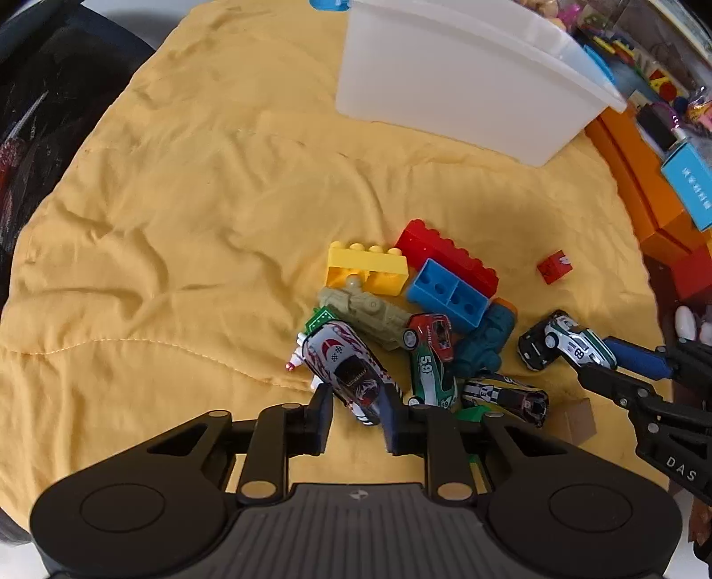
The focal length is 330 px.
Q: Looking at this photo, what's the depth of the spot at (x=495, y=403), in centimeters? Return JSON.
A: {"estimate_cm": 18.8}
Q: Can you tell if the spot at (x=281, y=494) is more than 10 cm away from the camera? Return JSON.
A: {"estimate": false}
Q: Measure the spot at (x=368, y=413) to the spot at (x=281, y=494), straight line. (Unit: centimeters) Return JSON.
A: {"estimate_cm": 9.0}
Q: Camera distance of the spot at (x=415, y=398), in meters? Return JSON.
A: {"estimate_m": 0.182}
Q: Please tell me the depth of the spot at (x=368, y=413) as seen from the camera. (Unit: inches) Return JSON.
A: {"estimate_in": 5.8}
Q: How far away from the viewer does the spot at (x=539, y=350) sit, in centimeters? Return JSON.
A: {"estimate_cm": 20.4}
